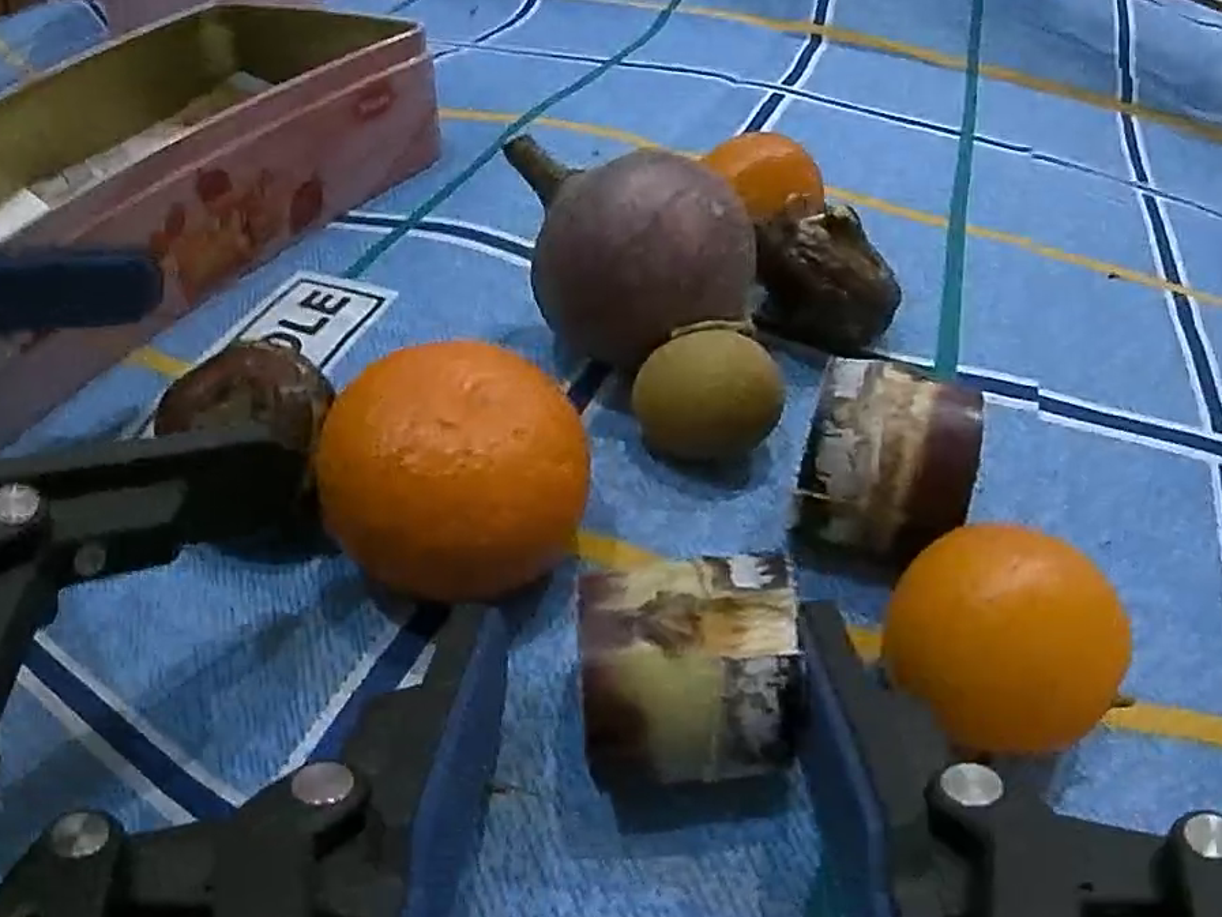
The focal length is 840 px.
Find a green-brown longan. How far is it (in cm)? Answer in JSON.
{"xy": [707, 399], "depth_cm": 16.0}
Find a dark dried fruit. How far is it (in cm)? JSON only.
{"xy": [827, 274], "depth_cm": 18.4}
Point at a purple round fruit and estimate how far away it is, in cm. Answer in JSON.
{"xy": [643, 256], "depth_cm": 16.4}
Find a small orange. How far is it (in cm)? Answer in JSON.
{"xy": [1007, 642], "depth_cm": 10.3}
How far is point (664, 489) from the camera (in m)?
0.164
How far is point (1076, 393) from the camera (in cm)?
18.6
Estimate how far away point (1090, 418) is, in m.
0.179
